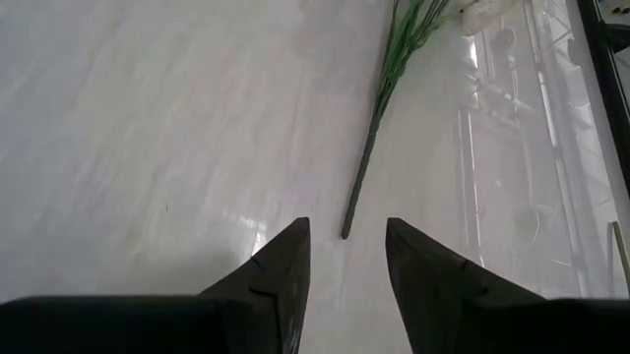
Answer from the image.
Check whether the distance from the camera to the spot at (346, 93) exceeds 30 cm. no
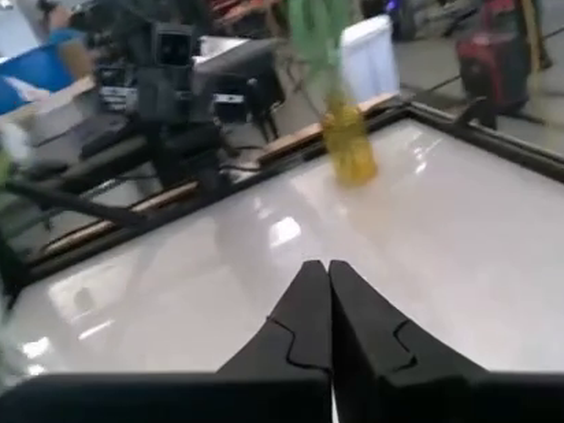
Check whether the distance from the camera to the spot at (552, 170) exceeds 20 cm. yes
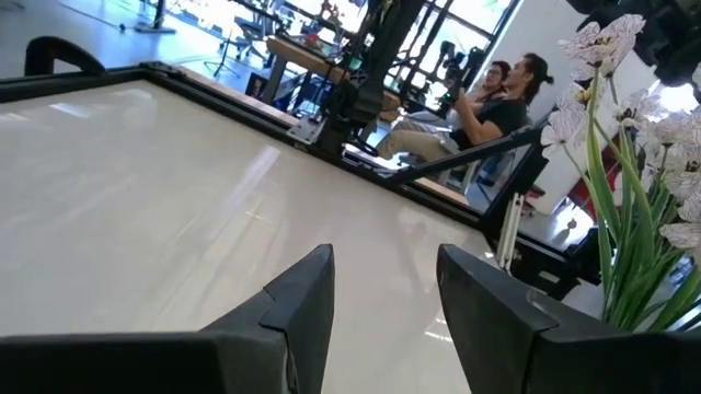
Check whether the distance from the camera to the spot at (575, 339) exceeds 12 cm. no
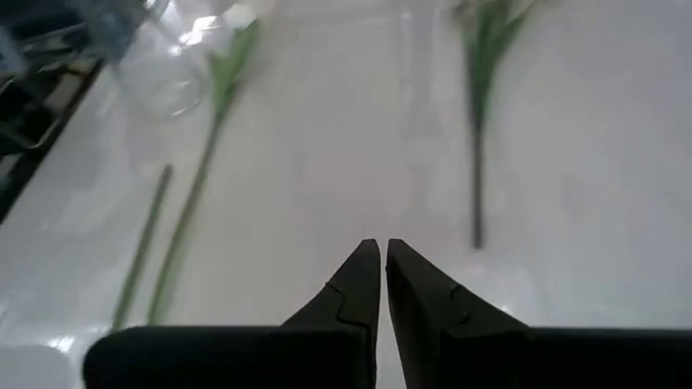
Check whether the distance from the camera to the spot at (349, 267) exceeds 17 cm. no
